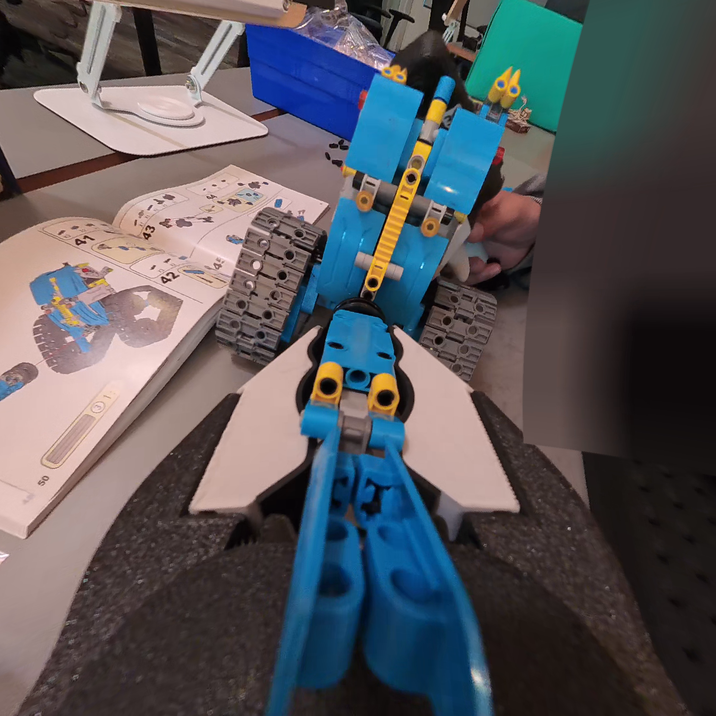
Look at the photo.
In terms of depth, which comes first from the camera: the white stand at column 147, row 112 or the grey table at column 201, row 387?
The grey table.
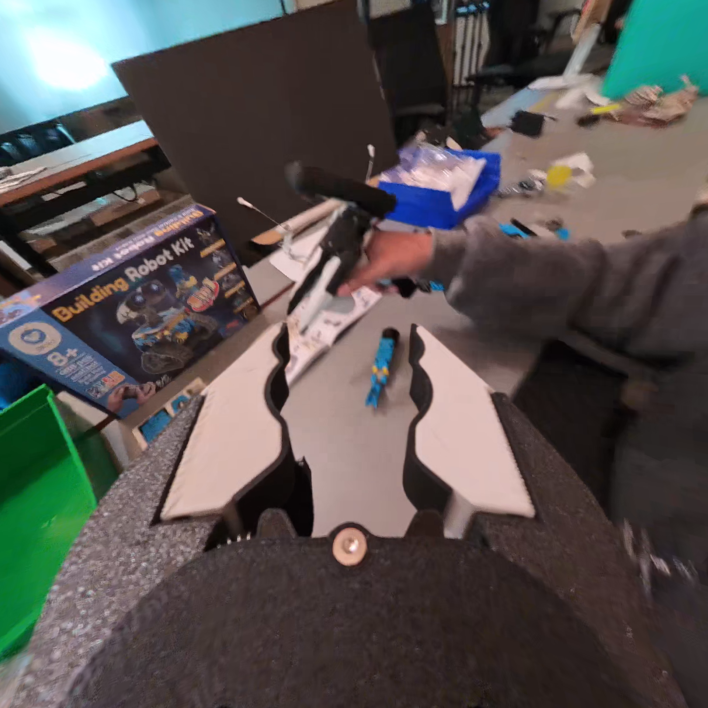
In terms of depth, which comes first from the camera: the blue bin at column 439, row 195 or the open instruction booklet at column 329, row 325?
The open instruction booklet.
